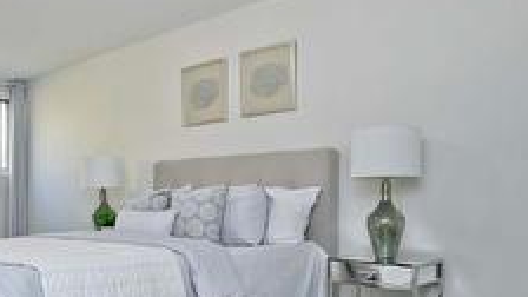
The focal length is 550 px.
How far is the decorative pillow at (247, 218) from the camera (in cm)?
349.0
